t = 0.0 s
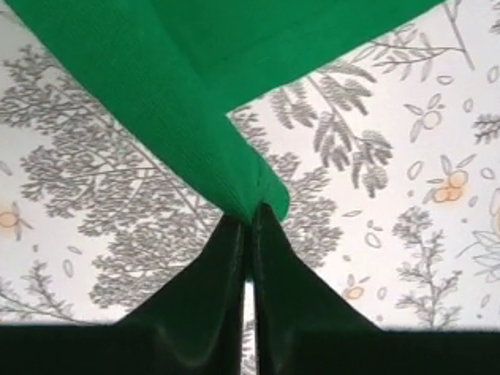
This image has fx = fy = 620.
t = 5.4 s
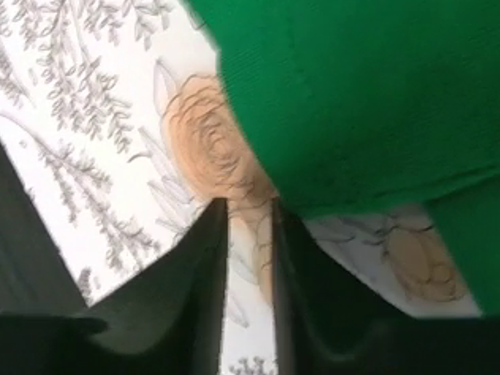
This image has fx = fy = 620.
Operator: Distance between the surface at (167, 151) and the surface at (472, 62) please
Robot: 9.6 centimeters
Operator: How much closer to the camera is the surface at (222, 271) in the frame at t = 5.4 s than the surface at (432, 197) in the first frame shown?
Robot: 14.7 centimeters
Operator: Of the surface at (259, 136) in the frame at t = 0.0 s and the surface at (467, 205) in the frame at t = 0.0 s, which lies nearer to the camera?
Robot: the surface at (259, 136) in the frame at t = 0.0 s
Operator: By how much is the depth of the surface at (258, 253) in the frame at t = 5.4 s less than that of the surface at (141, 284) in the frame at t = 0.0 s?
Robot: 9.6 centimeters
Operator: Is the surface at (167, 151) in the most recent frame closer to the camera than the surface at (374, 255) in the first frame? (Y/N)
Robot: Y
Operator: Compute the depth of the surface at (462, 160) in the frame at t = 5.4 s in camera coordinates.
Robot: 10.6 centimeters
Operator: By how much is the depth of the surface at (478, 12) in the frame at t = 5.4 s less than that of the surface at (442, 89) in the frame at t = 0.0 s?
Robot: 14.1 centimeters
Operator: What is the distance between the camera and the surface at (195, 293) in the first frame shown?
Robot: 9.0 centimeters
